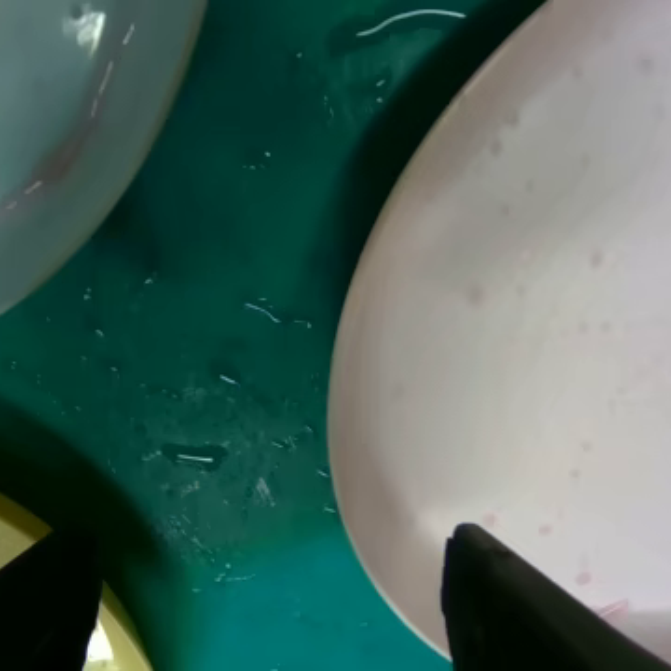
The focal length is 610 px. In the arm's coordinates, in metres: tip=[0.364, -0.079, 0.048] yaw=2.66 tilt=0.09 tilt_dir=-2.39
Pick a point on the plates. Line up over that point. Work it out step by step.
Plates: pixel (606, 280)
Spot straight below the gripper: (262, 401)
Offset right in the picture ≈ 0.074 m
Offset up in the picture ≈ 0.031 m
Picture right, in the arm's axes = (cos(yaw), sin(yaw)) = (cos(2.66), sin(2.66)) = (-0.886, 0.463)
Picture up, in the arm's axes = (-sin(yaw), cos(yaw)) = (-0.463, -0.886)
Move = offset right × picture right + offset up × picture up = 0.074 × (-0.886, 0.463) + 0.031 × (-0.463, -0.886) = (-0.080, 0.007) m
Target = tip + move = (0.364, -0.079) + (-0.080, 0.007) = (0.284, -0.072) m
Length of the move = √((-0.080)² + 0.007²) = 0.080 m
Lined up before the move (within 0.02 m)? 0.080 ≥ 0.02, so no
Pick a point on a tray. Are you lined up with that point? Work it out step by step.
Tray: pixel (215, 336)
Spot straight below the gripper: (262, 401)
Offset right in the picture ≈ -0.011 m
Offset up in the picture ≈ 0.017 m
Picture right, in the arm's axes = (cos(yaw), sin(yaw)) = (cos(2.66), sin(2.66)) = (-0.886, 0.463)
Picture up, in the arm's axes = (-sin(yaw), cos(yaw)) = (-0.463, -0.886)
Move = offset right × picture right + offset up × picture up = -0.011 × (-0.886, 0.463) + 0.017 × (-0.463, -0.886) = (0.002, -0.020) m
Target = tip + move = (0.364, -0.079) + (0.002, -0.020) = (0.366, -0.099) m
Length of the move = √(0.002² + (-0.020)²) = 0.02010 m
Lined up (within 0.02 m)? 0.02010 ≥ 0.02, so no
